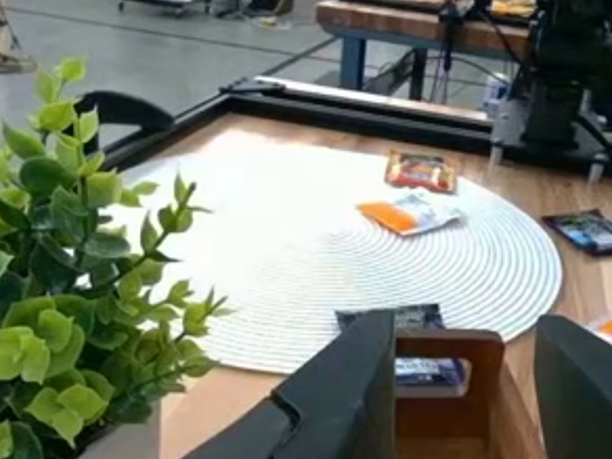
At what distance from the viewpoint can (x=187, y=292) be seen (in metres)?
0.262

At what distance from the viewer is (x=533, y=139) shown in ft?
2.308

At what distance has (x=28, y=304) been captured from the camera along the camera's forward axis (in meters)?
0.203

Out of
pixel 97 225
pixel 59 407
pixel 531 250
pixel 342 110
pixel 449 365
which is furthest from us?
pixel 342 110

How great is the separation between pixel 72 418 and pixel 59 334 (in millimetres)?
23

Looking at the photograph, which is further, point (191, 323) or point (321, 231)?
point (321, 231)

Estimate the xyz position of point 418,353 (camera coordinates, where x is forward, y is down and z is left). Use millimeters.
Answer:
(320, 59, -54)

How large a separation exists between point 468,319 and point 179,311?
0.219 meters

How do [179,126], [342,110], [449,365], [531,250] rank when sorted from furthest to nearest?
[342,110]
[179,126]
[531,250]
[449,365]

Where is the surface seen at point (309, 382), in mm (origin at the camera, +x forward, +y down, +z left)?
(79, 18, -1)

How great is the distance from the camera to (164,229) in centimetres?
25.1

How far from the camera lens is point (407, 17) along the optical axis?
124.5 centimetres

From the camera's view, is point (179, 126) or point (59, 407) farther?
point (179, 126)

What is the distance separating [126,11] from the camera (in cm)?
442.7

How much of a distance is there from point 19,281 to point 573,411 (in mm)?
169

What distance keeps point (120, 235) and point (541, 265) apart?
0.349 metres

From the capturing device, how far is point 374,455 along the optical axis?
0.259ft

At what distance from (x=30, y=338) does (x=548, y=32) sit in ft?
1.958

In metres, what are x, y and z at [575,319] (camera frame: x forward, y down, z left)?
(0.420, 0.059, -0.175)

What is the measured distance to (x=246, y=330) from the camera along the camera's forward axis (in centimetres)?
40.0

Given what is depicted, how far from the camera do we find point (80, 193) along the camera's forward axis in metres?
0.219

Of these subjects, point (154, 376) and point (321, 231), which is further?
point (321, 231)
